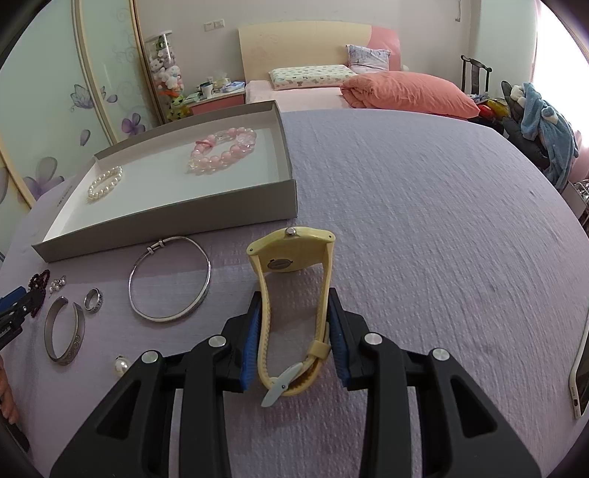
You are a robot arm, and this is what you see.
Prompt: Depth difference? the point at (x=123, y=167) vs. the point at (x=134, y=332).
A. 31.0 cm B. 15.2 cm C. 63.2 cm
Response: B. 15.2 cm

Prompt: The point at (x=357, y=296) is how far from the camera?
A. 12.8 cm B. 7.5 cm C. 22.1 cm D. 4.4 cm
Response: A. 12.8 cm

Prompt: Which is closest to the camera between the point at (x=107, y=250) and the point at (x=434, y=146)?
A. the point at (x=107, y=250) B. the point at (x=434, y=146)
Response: A. the point at (x=107, y=250)

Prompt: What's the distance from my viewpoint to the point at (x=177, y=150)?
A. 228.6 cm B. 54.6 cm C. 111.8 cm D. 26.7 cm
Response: D. 26.7 cm

